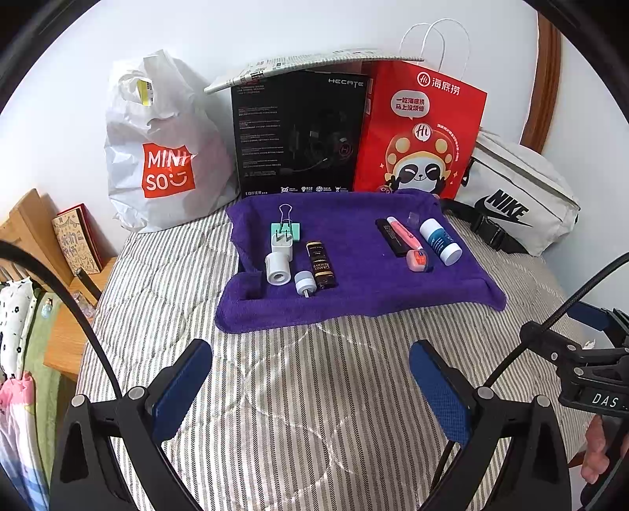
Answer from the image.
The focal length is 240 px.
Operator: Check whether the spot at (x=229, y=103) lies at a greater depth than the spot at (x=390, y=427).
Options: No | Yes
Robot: Yes
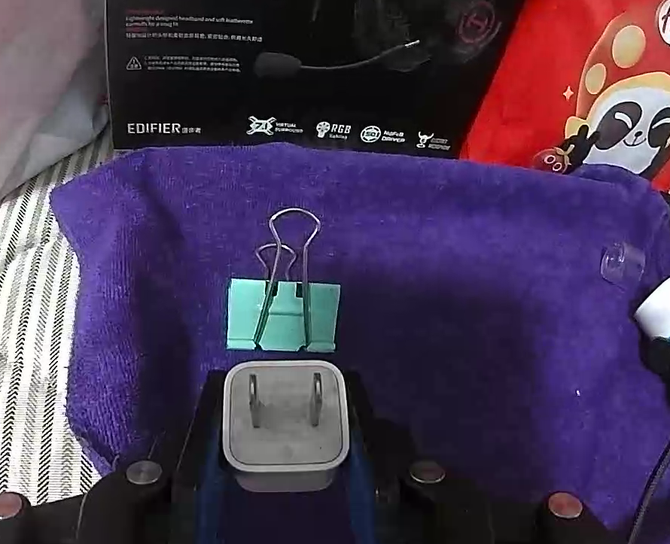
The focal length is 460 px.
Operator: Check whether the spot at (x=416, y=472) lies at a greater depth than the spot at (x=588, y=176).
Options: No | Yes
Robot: No
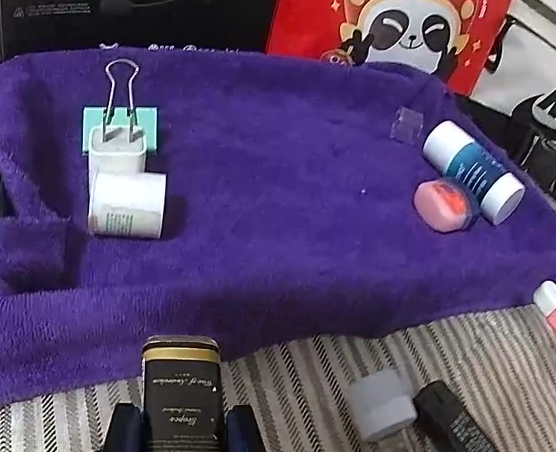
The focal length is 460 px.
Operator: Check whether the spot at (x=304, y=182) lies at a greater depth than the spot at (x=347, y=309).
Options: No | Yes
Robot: Yes
